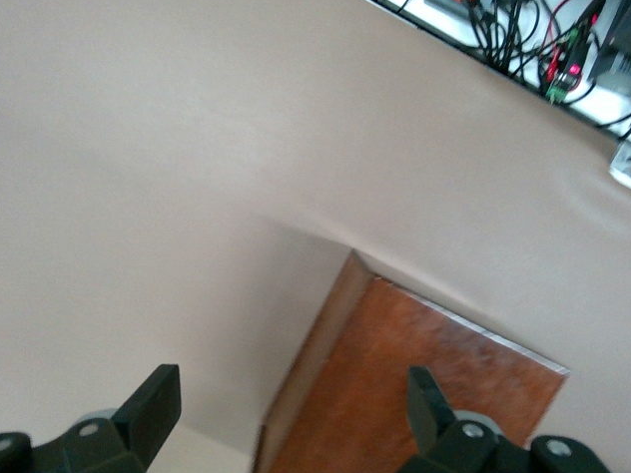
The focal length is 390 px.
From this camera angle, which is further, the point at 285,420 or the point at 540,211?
the point at 540,211

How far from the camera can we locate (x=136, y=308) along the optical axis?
644mm

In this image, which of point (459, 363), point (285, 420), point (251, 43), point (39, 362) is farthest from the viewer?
point (39, 362)

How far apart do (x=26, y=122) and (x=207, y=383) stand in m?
0.515

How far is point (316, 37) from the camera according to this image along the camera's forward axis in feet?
1.985

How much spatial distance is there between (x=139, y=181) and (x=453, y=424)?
2.050ft

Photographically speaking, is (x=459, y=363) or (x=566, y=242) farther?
(x=566, y=242)

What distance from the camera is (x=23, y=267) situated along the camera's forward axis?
637 mm

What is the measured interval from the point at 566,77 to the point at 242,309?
64.0 cm

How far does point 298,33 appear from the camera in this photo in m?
0.604

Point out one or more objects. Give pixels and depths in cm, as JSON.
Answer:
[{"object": "box", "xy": [369, 380], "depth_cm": 43.4}]

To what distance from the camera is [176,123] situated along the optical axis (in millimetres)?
616

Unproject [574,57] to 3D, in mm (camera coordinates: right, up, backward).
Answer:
(404, 279, -598)

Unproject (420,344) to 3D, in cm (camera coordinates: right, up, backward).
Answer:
(11.8, -12.1, -43.1)

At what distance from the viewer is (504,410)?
439 millimetres

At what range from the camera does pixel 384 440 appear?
0.441 metres

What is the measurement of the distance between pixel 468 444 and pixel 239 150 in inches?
22.80

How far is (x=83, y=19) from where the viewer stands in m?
0.601
